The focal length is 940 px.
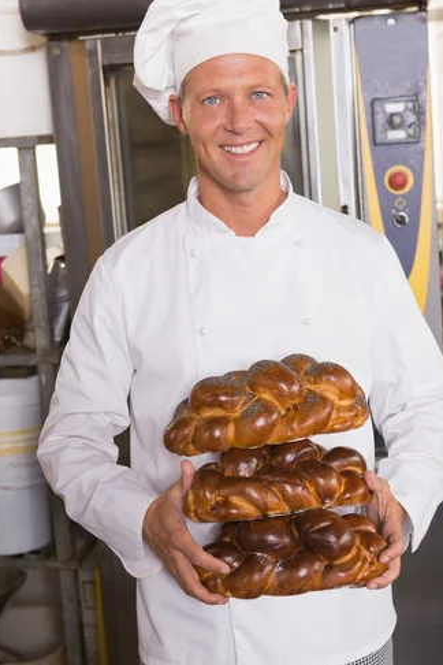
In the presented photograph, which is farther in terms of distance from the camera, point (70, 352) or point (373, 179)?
point (373, 179)

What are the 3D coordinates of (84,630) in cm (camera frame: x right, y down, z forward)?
(-36, 77, 246)

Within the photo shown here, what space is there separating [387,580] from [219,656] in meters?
0.30

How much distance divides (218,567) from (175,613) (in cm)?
29

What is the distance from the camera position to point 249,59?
1.35 metres

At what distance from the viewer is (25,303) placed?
237cm

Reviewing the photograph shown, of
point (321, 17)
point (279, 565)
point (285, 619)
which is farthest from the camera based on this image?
point (321, 17)

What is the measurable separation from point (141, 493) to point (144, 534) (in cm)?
6

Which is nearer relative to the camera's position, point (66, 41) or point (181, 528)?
point (181, 528)

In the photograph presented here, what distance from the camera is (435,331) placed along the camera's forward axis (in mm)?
2111

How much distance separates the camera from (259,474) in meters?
1.13

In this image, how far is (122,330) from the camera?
142 centimetres

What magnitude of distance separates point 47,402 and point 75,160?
23.6 inches

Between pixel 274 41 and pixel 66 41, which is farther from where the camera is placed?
pixel 66 41

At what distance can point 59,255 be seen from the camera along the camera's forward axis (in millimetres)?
2612

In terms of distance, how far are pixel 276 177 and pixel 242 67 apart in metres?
0.17

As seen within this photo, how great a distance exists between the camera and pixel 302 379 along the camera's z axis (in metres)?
1.16

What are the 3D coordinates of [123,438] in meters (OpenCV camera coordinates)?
(-0.23, 0.25, 2.23)

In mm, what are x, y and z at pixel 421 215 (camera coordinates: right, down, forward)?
(438, -255, 2040)

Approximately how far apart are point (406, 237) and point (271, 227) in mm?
736

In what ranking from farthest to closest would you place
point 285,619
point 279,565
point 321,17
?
point 321,17 > point 285,619 > point 279,565

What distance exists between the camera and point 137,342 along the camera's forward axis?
4.62ft

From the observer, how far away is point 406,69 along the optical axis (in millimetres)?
1991
